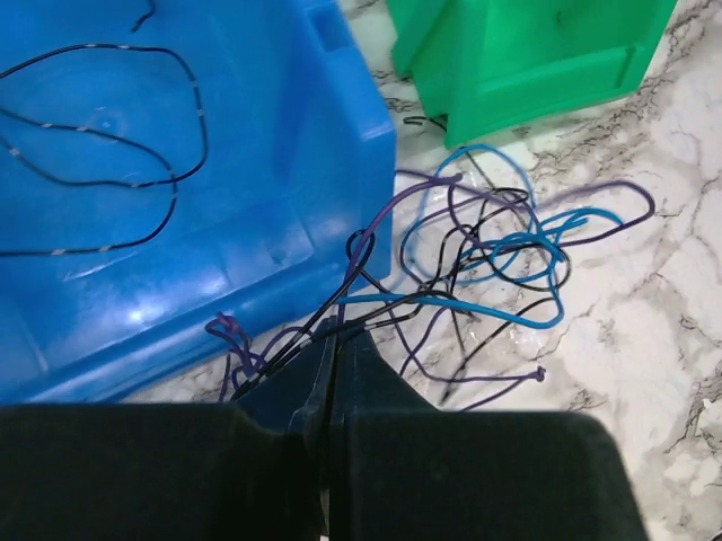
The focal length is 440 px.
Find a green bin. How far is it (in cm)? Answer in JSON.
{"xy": [494, 64], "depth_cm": 25.3}
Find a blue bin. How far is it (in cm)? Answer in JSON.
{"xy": [96, 326], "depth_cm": 18.9}
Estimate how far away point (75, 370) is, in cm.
18.1
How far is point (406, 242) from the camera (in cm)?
23.2
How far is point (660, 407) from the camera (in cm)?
26.3
